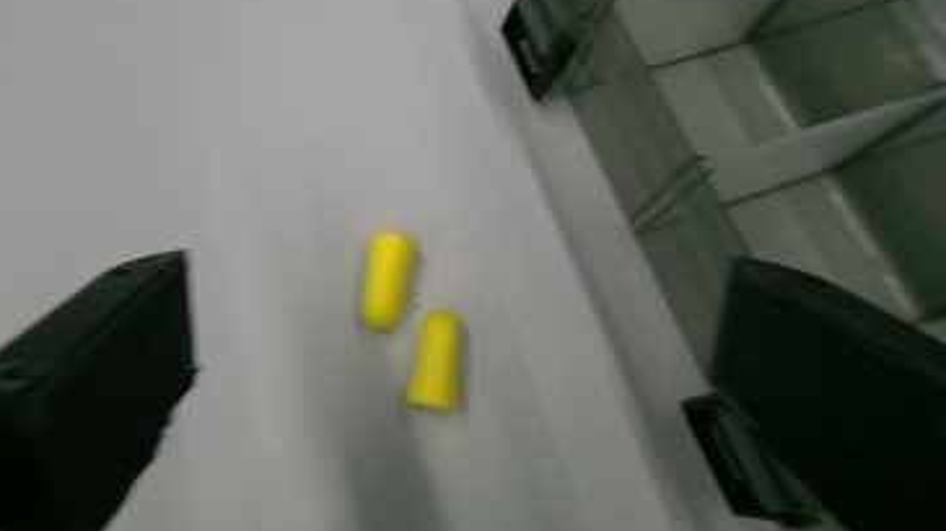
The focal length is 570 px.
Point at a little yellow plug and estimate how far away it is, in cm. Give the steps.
Pixel: (436, 371)
Endpoints: (432, 405), (440, 312)
Apparent size = √((440 − 432)² + (405 − 312)²) = 93 px
Actual size ≈ 2.3 cm
Distance from the camera = focal length × actual size ÷ apparent size = 570 × 2.3 ÷ 93 = 14.1 cm
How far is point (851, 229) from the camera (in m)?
0.157
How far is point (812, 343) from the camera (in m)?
0.070
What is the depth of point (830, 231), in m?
0.157
